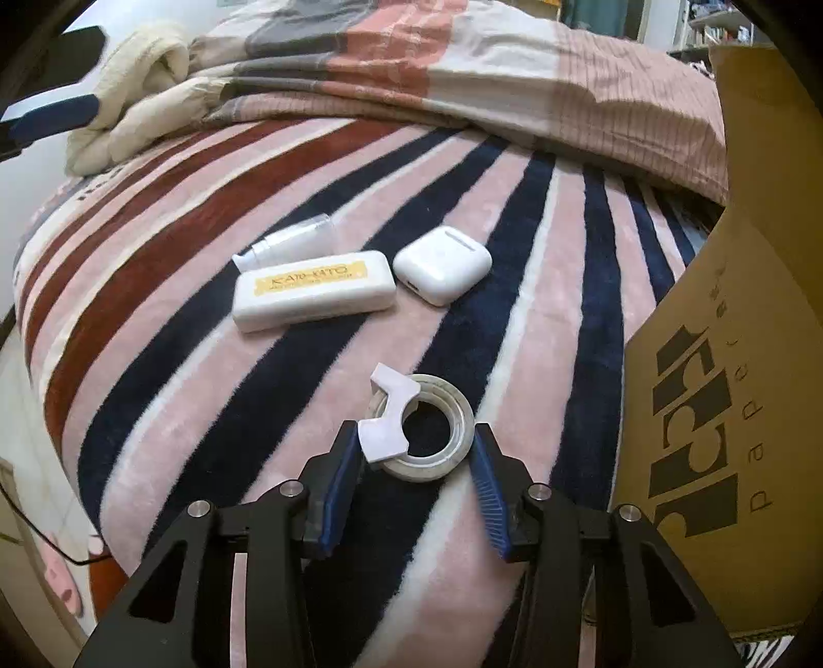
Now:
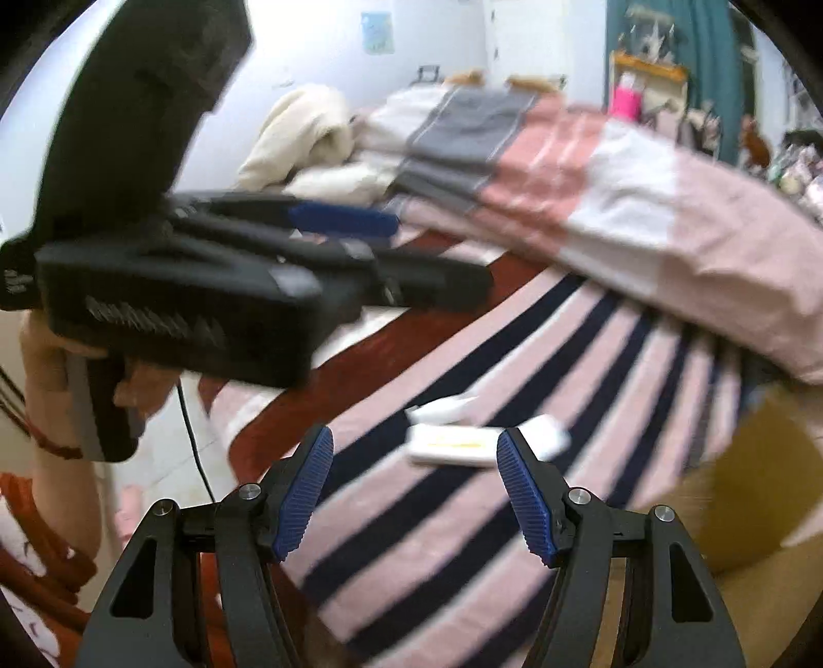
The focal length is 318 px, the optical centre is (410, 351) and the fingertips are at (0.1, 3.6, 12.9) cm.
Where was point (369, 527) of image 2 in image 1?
[191, 465]
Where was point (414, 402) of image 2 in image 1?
[243, 251]
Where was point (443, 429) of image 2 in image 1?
[286, 266]
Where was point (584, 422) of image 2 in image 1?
[502, 237]
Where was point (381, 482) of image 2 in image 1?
[201, 381]
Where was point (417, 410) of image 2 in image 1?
[245, 254]
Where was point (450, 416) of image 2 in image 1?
[298, 250]
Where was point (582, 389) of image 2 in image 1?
[487, 207]
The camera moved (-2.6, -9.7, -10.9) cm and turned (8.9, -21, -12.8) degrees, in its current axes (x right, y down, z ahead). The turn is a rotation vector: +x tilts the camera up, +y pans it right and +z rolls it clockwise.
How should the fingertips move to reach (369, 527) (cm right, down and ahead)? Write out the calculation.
Match in image 1: (191, 465)
Lens distortion: too large to triangulate
Depth ≈ 23.4 cm
Right of the camera ≈ -3.5 cm
Down from the camera ≈ 14.7 cm
Offset = (right, down, depth) - fingertips = (-3.5, 14.7, 23.4) - (0.1, 3.6, 12.9) = (-3.6, 11.1, 10.5) cm
Is that point where the fingertips would close? no
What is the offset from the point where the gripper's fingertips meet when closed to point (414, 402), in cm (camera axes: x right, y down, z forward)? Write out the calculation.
Match in image 1: (243, 251)
Lens distortion: too large to triangulate
Depth ≈ 31.9 cm
Right of the camera = (x - centre x) * depth / focal length = (414 - 410) * 31.9 / 318 = 0.4 cm
Down from the camera = (y - centre y) * depth / focal length = (402 - 351) * 31.9 / 318 = 5.1 cm
Offset = (right, down, depth) - fingertips = (0.4, 5.1, 31.9) - (0.1, 3.6, 12.9) = (0.3, 1.5, 19.0) cm
Is that point where the fingertips would close? no
